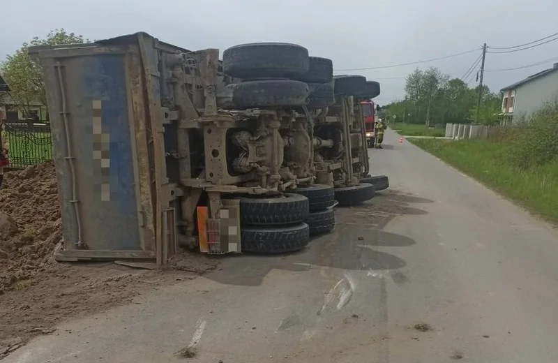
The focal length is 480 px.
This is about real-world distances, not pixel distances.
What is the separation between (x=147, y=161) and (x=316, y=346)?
8.76 ft

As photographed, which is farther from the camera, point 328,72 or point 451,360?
point 328,72

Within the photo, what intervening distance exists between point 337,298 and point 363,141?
21.9ft

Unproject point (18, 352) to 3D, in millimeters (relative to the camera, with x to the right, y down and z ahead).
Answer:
(-1828, 1202, 3361)

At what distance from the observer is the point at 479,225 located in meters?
7.83

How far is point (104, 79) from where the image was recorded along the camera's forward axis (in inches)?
197

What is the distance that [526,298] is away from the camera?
4.53m

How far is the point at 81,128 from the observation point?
5.13 metres

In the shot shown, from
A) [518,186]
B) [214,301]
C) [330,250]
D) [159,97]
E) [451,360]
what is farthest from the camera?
[518,186]

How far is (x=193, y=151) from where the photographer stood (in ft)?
19.4

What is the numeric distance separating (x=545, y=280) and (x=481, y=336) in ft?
6.12

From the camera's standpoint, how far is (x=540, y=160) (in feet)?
49.9

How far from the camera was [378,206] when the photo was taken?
9.39 metres

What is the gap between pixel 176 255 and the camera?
17.8 ft

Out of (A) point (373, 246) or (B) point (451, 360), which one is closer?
(B) point (451, 360)

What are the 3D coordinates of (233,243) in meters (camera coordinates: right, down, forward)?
(-0.53, 0.73, 5.58)

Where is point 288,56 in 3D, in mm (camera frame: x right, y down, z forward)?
(116, -1527, 5875)

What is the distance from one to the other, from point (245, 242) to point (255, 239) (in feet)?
0.44

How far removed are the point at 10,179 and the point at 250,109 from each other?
6.30 metres

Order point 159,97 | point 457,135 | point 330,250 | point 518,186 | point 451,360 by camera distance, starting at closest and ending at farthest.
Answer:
point 451,360 < point 159,97 < point 330,250 < point 518,186 < point 457,135

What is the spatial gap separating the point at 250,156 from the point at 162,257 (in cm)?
165

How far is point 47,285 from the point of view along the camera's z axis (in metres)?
4.71

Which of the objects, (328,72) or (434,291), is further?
(328,72)
